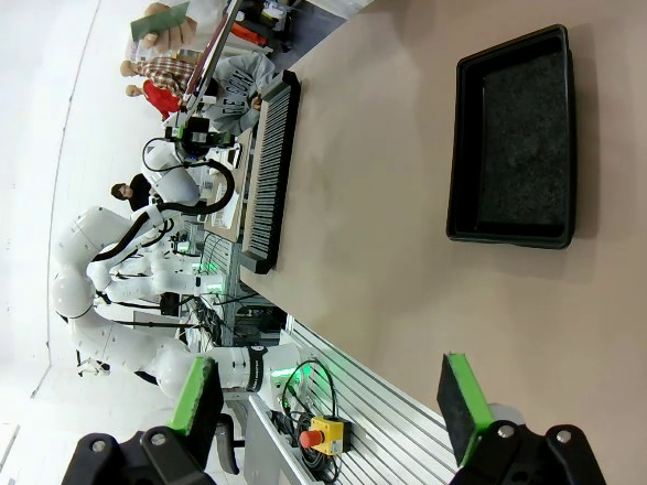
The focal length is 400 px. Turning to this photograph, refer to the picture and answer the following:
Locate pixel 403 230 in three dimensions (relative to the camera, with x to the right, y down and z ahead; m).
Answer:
(0.101, -0.015, 0.492)

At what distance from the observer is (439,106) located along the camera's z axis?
0.45 m

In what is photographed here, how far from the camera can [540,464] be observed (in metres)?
0.08

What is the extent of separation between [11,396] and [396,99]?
5465 mm

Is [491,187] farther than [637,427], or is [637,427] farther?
[491,187]

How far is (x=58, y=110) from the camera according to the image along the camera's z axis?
13.596 feet

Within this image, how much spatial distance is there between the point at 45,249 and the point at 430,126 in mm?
5464

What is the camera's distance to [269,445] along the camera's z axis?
3.583 ft

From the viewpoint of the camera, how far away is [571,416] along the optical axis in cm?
25.2

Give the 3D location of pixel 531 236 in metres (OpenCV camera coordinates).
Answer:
(0.165, -0.005, 0.285)

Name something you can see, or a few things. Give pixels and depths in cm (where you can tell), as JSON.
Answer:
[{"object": "board", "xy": [161, 22]}, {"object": "whole rack", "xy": [269, 165], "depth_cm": 97.0}, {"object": "tray", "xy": [511, 132], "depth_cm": 33.0}]

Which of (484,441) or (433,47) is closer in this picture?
(484,441)

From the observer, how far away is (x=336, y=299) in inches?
24.95

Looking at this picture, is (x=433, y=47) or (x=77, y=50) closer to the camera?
(x=433, y=47)

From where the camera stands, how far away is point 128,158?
186.96 inches

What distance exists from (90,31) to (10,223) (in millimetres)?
2763

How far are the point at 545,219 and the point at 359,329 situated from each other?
0.33 metres

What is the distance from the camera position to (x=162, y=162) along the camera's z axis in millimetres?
875
